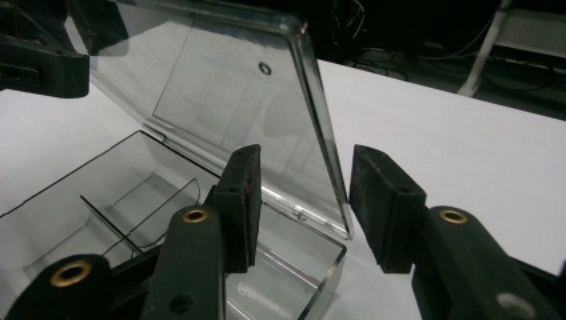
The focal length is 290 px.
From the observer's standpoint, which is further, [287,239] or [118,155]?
[118,155]

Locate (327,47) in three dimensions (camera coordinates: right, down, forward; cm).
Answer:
(24.0, -59.7, 153.4)

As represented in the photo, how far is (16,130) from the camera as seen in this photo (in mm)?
324

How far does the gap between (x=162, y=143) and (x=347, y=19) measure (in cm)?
160.7

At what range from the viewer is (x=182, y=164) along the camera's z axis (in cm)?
21.1

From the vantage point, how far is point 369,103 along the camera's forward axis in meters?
0.307

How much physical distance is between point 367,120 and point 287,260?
16.5 cm

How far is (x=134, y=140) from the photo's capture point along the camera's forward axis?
22.4 centimetres

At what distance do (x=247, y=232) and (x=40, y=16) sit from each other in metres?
0.180

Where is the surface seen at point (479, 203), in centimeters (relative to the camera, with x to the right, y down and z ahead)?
(14.3, 3.2, 20.8)

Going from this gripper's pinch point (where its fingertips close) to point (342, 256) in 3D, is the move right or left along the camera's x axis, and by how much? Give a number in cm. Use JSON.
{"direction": "right", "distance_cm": 2.0}

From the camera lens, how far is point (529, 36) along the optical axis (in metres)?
1.219

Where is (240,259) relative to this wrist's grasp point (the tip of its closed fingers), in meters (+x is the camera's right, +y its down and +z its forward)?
(-0.019, 0.018, -0.041)

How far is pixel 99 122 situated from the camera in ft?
1.060

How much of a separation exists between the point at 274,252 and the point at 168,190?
0.351 feet

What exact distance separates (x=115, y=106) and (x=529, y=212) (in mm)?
411

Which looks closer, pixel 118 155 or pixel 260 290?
pixel 260 290

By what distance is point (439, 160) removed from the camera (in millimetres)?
241

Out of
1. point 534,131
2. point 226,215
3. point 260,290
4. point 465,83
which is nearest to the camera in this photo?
point 226,215

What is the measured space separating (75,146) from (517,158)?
0.409m

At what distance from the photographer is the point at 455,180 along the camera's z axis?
225 millimetres

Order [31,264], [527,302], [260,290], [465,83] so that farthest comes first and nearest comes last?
[465,83] → [31,264] → [260,290] → [527,302]

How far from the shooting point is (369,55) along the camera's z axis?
1833mm

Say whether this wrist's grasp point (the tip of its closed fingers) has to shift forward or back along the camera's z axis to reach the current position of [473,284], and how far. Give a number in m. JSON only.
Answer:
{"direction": "back", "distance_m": 0.066}

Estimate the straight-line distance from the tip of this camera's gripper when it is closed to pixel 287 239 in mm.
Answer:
83

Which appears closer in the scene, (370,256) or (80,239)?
(370,256)

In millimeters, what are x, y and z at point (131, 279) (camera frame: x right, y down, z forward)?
(-32, 25, 61)
